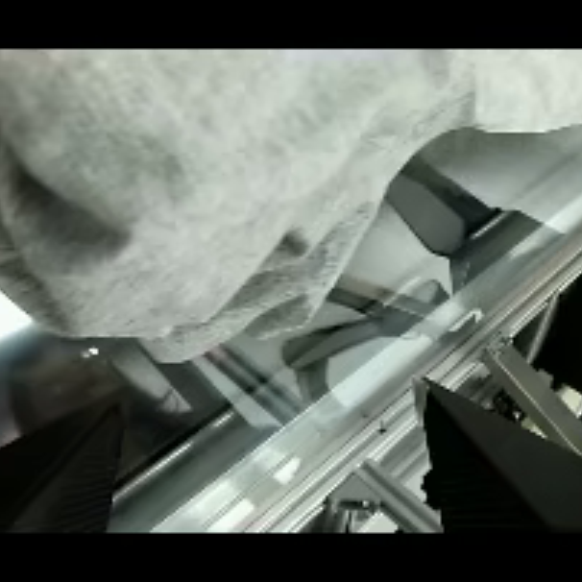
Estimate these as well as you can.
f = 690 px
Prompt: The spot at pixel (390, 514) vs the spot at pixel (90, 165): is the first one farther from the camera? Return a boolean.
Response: True

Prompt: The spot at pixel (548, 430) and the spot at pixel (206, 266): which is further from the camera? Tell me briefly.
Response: The spot at pixel (548, 430) is further.

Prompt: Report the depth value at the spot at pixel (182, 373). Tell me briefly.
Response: Roughly 0.329 m from the viewpoint.

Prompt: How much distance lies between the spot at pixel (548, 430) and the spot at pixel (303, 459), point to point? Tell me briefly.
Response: About 0.215 m.

